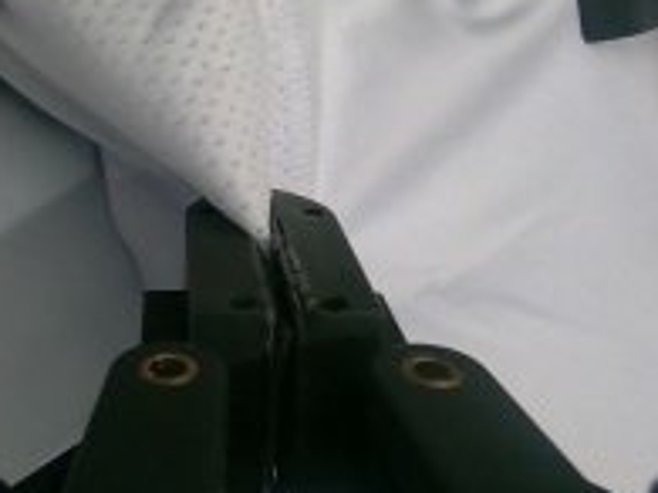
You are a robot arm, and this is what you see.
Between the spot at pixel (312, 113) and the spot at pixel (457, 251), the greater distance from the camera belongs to the spot at pixel (457, 251).
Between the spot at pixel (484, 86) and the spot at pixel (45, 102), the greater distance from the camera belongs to the spot at pixel (484, 86).
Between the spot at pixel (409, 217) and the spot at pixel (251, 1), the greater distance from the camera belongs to the spot at pixel (409, 217).
